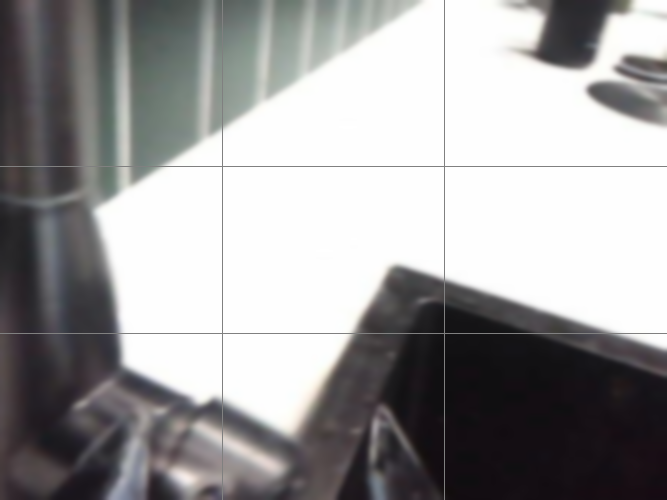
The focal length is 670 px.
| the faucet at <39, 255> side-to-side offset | Left 0.06m. |
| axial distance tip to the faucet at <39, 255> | 0.06m. |
